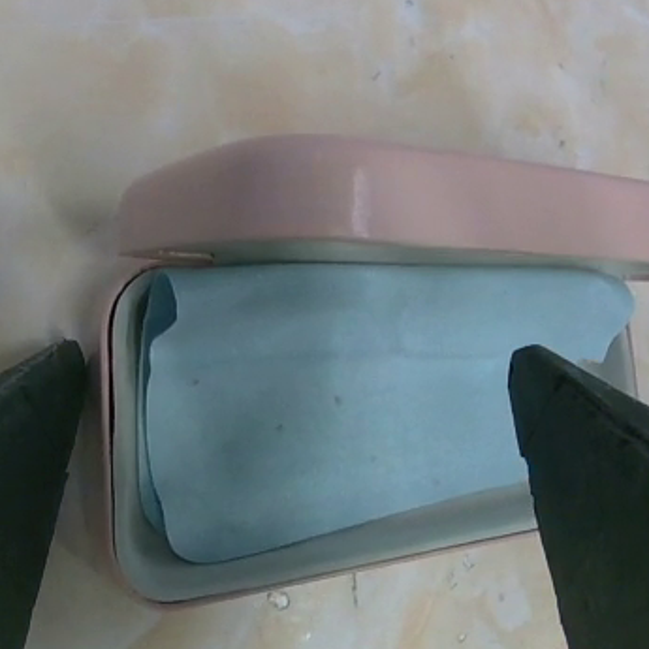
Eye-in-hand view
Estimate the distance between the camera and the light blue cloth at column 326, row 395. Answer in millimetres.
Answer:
About 161 mm
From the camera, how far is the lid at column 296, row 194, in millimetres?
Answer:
About 92 mm
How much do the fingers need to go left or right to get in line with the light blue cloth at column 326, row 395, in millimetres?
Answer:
Right: 7 mm
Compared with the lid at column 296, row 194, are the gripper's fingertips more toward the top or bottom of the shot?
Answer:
Bottom
